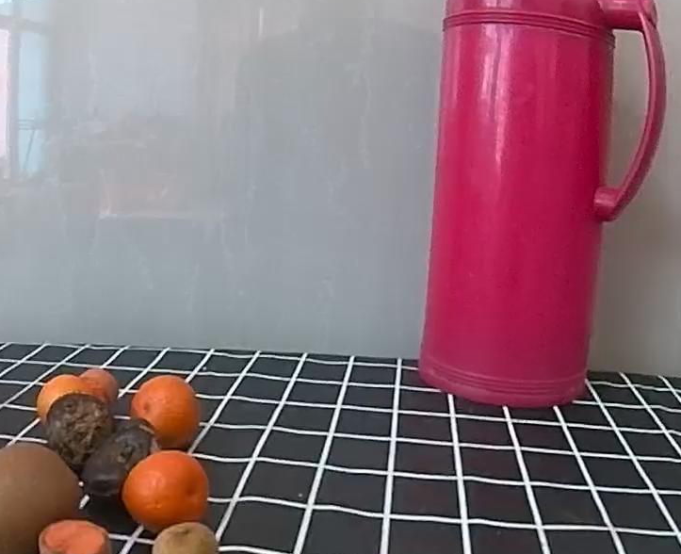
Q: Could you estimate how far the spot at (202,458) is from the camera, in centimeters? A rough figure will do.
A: 39 cm.
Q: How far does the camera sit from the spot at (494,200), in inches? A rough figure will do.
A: About 19 in from the camera.
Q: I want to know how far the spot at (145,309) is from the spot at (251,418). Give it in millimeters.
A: Roughly 223 mm in a straight line.
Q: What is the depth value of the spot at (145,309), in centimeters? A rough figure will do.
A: I'd say 63 cm.
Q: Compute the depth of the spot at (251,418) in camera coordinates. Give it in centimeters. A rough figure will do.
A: I'd say 45 cm.
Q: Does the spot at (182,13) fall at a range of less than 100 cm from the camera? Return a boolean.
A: True
